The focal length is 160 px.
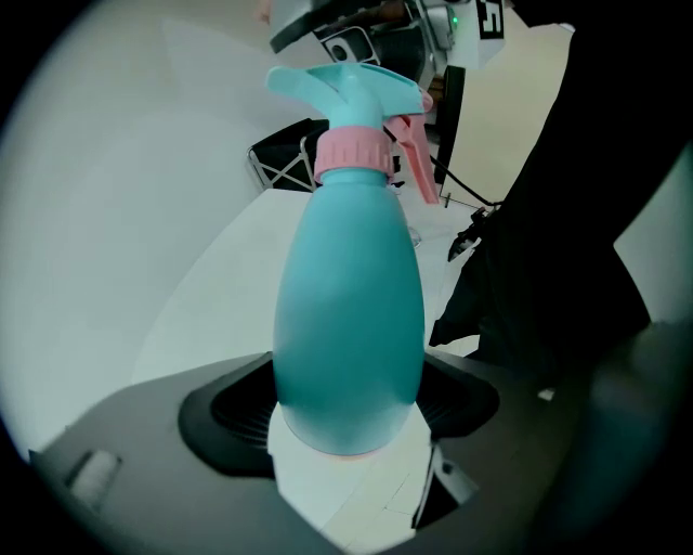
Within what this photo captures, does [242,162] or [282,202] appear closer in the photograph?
[282,202]

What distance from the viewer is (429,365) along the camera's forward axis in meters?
0.061

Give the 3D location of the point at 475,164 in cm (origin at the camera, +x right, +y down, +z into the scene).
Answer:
(117.2, -99.8, 108.1)

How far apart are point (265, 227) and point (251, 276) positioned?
0.158 meters

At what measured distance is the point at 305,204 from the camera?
437mm

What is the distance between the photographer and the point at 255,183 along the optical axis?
1.064 m

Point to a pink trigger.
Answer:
(417, 153)

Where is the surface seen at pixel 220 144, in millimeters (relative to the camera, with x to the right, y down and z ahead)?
(-798, -820, 712)

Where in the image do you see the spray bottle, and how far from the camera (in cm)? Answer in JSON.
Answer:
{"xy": [347, 314], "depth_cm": 6.0}

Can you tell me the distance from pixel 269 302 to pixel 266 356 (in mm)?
252

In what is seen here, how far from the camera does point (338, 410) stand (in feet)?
0.175

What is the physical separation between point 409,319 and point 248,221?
526 millimetres

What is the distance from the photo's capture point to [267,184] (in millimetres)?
1115

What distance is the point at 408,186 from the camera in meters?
1.679

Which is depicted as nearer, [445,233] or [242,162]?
[445,233]

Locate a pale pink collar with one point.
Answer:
(353,155)

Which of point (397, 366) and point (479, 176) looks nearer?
point (397, 366)

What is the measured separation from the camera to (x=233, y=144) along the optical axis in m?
0.786

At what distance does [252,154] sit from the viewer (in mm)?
894

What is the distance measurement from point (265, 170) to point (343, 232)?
132.9cm
